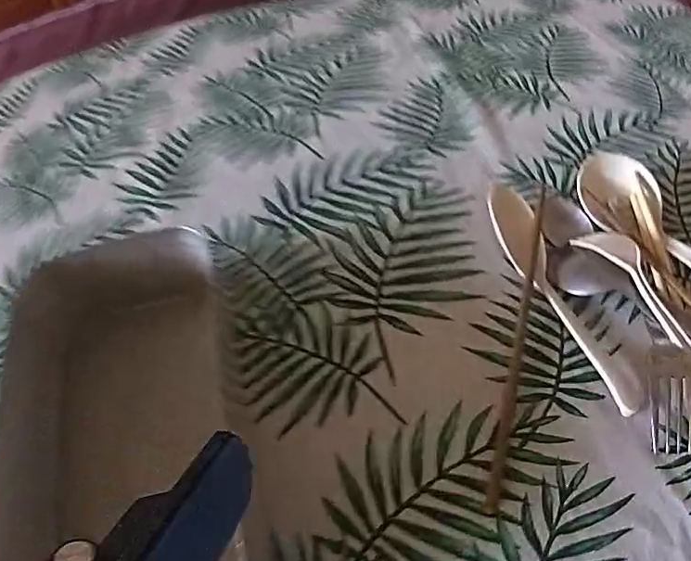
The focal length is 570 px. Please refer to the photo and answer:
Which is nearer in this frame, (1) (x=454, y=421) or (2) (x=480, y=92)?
(1) (x=454, y=421)

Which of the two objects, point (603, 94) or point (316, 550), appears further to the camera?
point (603, 94)

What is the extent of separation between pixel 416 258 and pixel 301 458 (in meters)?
0.136

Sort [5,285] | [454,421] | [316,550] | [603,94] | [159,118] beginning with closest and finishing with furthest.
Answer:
[316,550] < [454,421] < [5,285] < [603,94] < [159,118]

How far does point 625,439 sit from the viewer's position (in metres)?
0.242

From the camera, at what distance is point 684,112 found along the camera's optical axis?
1.331 ft

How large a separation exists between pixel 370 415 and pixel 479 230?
0.139 metres

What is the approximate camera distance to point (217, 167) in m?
0.412

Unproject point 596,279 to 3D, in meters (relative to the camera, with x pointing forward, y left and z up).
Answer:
(0.302, -0.142, 0.000)

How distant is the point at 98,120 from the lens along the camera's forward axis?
0.486 meters

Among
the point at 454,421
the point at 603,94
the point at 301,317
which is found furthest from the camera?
the point at 603,94

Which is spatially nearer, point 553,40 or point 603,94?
point 603,94

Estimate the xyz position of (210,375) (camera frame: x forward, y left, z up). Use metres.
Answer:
(0.294, 0.073, -0.049)

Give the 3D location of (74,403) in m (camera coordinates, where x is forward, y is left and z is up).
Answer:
(0.293, 0.156, -0.067)

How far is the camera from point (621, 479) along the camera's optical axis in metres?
0.230

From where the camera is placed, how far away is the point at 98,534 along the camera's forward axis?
0.800 feet

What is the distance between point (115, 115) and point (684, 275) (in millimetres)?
484

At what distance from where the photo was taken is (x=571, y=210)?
0.332 m

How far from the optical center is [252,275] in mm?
339

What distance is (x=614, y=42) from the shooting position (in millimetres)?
492

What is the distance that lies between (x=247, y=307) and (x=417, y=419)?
11.8 centimetres

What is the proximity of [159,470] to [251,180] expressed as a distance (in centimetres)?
21.2

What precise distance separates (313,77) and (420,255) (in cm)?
23.4
